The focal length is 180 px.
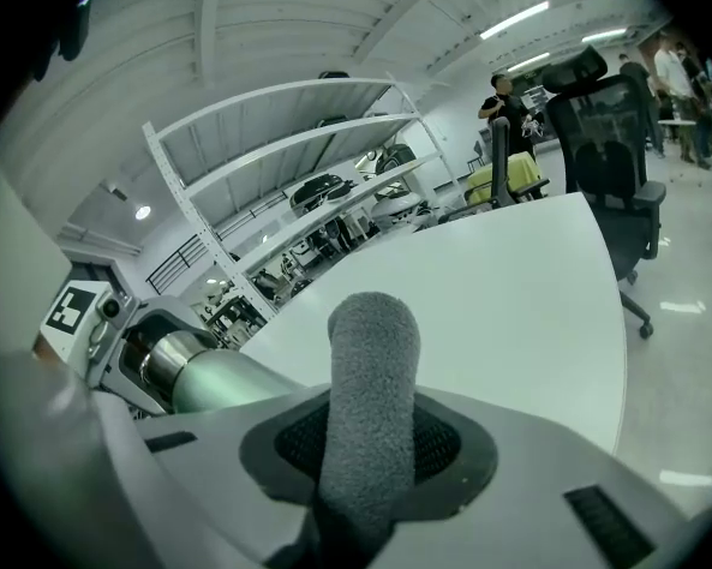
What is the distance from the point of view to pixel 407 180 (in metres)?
2.020

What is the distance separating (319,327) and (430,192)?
2239 millimetres

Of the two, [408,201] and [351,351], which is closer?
[351,351]

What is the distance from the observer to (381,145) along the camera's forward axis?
1767mm

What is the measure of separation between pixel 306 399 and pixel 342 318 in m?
0.043

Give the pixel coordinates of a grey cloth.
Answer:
(368, 393)

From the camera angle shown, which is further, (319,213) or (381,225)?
(381,225)

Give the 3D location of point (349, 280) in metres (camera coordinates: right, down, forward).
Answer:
(-0.016, -0.011, 0.482)

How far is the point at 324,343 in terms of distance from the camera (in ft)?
0.881

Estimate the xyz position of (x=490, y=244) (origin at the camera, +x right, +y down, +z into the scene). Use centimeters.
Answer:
(18.8, -5.9, 21.5)

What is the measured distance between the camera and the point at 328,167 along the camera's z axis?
152.8cm

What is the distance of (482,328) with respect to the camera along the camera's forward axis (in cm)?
12.6

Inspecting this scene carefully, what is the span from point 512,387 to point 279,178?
1542 mm

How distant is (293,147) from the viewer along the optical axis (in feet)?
3.020

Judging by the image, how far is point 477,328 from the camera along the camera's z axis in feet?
0.424

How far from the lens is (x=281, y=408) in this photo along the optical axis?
6.6cm

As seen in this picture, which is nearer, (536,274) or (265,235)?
(536,274)
